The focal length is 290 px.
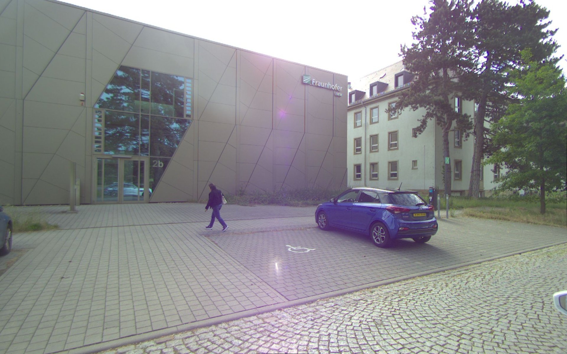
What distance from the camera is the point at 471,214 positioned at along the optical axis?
14.4 meters

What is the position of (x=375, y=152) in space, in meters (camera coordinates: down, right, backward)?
(-3.21, 11.37, -36.70)

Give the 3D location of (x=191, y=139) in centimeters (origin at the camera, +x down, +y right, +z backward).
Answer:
(-234, -579, -1781)

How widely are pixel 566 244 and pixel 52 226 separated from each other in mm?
14578

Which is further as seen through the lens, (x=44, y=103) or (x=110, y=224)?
(x=44, y=103)

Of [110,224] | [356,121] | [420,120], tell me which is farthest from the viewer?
[356,121]

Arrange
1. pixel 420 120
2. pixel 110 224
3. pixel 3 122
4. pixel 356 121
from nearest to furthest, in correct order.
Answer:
1. pixel 110 224
2. pixel 3 122
3. pixel 420 120
4. pixel 356 121

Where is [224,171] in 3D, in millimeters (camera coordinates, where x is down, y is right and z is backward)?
(-494, -3983, -18939)

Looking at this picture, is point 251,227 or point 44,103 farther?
point 44,103

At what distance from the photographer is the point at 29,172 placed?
14046 millimetres

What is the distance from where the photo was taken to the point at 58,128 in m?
14.6

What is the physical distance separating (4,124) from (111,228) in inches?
403

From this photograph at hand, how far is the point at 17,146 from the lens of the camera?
1381 cm

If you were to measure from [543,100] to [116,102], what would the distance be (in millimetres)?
40461

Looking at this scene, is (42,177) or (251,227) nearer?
(251,227)

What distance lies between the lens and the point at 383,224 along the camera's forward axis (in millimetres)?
7408

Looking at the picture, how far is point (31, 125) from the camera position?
1405 centimetres

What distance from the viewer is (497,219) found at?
41.9 feet

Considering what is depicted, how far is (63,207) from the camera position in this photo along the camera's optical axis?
41.8 ft

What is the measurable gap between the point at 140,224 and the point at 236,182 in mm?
10094

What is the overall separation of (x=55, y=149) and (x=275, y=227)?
41.2 feet

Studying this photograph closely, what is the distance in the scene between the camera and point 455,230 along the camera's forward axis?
9668mm

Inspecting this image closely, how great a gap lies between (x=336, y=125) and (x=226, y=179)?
1022cm
